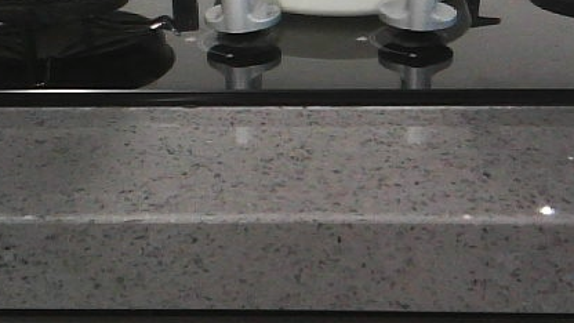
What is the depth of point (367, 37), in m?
0.40
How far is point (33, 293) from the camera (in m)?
0.24
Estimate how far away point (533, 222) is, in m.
0.23
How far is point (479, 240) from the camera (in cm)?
23.3
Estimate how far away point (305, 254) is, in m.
0.24
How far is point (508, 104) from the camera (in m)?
0.31
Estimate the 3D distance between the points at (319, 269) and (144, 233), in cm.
6.2
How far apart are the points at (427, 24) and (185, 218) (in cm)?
17.2
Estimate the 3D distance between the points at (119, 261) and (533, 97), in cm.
19.2
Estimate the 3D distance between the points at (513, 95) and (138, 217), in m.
0.17
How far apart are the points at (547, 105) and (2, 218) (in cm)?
23.0
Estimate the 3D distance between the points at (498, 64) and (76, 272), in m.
0.69
